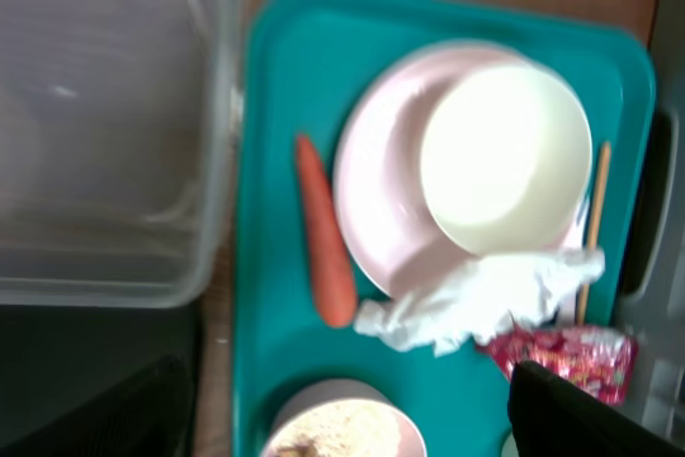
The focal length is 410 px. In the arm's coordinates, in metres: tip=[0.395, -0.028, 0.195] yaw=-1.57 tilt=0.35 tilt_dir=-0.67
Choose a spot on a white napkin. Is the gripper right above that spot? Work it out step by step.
White napkin: at (504, 290)
Where the gripper would land: (287, 227)
Offset right in the image ≈ 0.132 m
Offset up in the image ≈ -0.034 m
Image right, in the arm's axes = (cos(yaw), sin(yaw)) = (cos(-1.57), sin(-1.57)) = (0.001, -1.000)
Image up, in the arm's axes = (-sin(yaw), cos(yaw)) = (1.000, 0.001)
Move = offset right × image right + offset up × image up = 0.132 × (0.001, -1.000) + (-0.034) × (1.000, 0.001) = (-0.034, -0.132) m
Goal = tip + move = (0.395, -0.028) + (-0.034, -0.132) = (0.361, -0.160) m
Distance to move = √((-0.034)² + (-0.132)²) = 0.136 m
Lined up (within 0.02 m)? 0.136 ≥ 0.02, so no
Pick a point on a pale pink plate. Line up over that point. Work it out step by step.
Pale pink plate: at (405, 253)
Where the gripper would land: (287, 227)
Offset right in the image ≈ 0.084 m
Offset up in the image ≈ -0.021 m
Image right, in the arm's axes = (cos(yaw), sin(yaw)) = (cos(-1.57), sin(-1.57)) = (0.001, -1.000)
Image up, in the arm's axes = (-sin(yaw), cos(yaw)) = (1.000, 0.001)
Move = offset right × image right + offset up × image up = 0.084 × (0.001, -1.000) + (-0.021) × (1.000, 0.001) = (-0.021, -0.084) m
Goal = tip + move = (0.395, -0.028) + (-0.021, -0.084) = (0.374, -0.112) m
Distance to move = √((-0.021)² + (-0.084)²) = 0.087 m
Lined up before moving (within 0.02 m)? 0.087 ≥ 0.02, so no
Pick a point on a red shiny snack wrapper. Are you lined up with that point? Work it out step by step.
Red shiny snack wrapper: at (587, 353)
Where the gripper would land: (287, 227)
Offset right in the image ≈ 0.232 m
Offset up in the image ≈ -0.104 m
Image right, in the arm's axes = (cos(yaw), sin(yaw)) = (cos(-1.57), sin(-1.57)) = (0.001, -1.000)
Image up, in the arm's axes = (-sin(yaw), cos(yaw)) = (1.000, 0.001)
Move = offset right × image right + offset up × image up = 0.232 × (0.001, -1.000) + (-0.104) × (1.000, 0.001) = (-0.104, -0.232) m
Goal = tip + move = (0.395, -0.028) + (-0.104, -0.232) = (0.291, -0.260) m
Distance to move = √((-0.104)² + (-0.232)²) = 0.254 m
Lined up (within 0.02 m)? 0.254 ≥ 0.02, so no
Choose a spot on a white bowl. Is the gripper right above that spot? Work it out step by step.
White bowl: at (506, 145)
Where the gripper would land: (287, 227)
Offset right in the image ≈ 0.158 m
Offset up in the image ≈ 0.057 m
Image right, in the arm's axes = (cos(yaw), sin(yaw)) = (cos(-1.57), sin(-1.57)) = (0.001, -1.000)
Image up, in the arm's axes = (-sin(yaw), cos(yaw)) = (1.000, 0.001)
Move = offset right × image right + offset up × image up = 0.158 × (0.001, -1.000) + 0.057 × (1.000, 0.001) = (0.057, -0.158) m
Goal = tip + move = (0.395, -0.028) + (0.057, -0.158) = (0.452, -0.186) m
Distance to move = √(0.057² + (-0.158)²) = 0.168 m
Lined up (within 0.02 m)? 0.168 ≥ 0.02, so no
